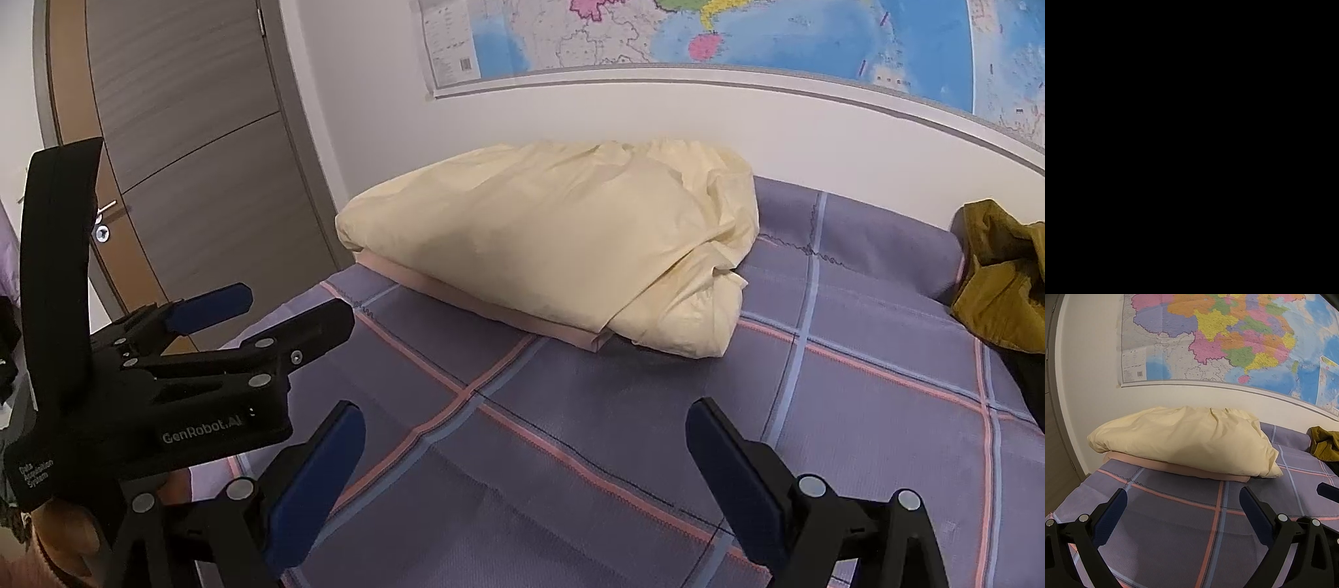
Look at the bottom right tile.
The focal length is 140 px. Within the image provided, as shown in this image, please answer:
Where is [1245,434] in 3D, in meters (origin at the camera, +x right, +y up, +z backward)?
(0.102, 0.013, -0.254)

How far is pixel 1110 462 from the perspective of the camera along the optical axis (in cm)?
26.8

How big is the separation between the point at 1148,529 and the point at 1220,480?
0.477 ft

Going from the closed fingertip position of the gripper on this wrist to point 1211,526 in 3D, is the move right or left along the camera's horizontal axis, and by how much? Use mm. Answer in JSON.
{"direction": "right", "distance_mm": 37}

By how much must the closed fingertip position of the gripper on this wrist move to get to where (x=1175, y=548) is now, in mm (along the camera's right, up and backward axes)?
(-8, -89, -3)

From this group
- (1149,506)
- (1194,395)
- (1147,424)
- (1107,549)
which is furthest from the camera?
(1194,395)

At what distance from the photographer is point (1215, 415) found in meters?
0.319

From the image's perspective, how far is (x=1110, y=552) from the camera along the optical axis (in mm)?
112

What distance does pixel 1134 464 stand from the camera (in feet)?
0.868

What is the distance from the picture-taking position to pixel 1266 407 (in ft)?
1.282

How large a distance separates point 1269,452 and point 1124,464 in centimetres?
29.1

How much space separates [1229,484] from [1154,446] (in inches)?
5.80

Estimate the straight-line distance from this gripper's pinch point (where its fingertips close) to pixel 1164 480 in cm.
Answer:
11.7

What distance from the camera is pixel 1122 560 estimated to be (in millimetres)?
106

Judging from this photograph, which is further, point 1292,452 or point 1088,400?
point 1088,400

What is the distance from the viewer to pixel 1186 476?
9.63 inches

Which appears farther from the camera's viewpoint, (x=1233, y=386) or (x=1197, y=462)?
(x=1233, y=386)

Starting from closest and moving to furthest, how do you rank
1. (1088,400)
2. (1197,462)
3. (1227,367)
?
(1197,462) → (1227,367) → (1088,400)

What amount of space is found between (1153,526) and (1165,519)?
0.063ft

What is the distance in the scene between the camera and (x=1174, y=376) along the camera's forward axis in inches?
17.37

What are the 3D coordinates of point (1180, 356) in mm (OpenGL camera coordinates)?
(-32, 283, -400)

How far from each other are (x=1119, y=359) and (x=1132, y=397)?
0.190 metres

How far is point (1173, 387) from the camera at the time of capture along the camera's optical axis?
18.15 inches

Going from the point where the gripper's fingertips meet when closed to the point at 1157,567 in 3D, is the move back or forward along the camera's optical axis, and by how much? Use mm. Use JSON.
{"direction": "back", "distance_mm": 21}

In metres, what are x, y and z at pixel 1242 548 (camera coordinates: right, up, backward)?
(0.067, -0.133, -0.127)

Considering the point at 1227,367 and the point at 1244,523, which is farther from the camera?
the point at 1227,367

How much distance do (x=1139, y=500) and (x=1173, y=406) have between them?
37.1 centimetres
